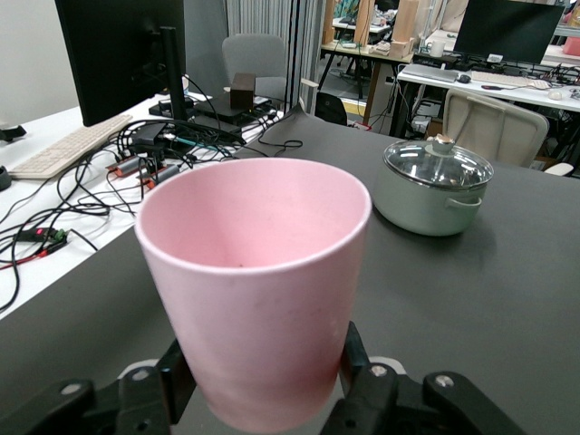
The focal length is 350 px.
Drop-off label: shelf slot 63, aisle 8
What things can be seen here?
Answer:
There's a pink cup, a black gripper, a pot with a glass lid, monitors, a keyboard, cables, desks and chairs.
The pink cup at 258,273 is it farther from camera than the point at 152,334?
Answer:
No.
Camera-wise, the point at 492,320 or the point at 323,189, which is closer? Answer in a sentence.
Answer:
I'd say the point at 323,189.
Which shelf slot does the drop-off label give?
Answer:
Shelf slot 63
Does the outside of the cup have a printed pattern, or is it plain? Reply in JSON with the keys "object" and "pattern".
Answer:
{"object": "cup", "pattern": "plain"}
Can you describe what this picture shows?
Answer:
A robot gripper is at a pink cup over a dark grey table, with a lidded pot nearby and desks with monitors, cables and chairs in the background.
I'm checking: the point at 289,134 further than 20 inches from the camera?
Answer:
Yes.
